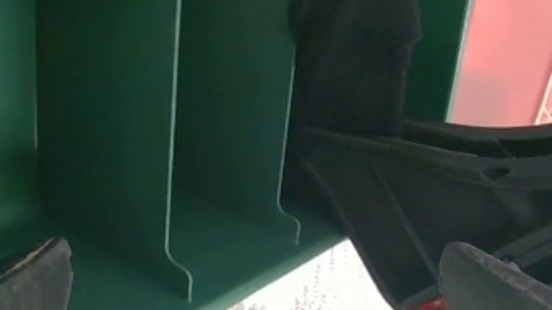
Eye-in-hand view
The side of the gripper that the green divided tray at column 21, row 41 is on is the left.
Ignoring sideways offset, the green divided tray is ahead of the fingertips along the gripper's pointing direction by 0.08 metres.
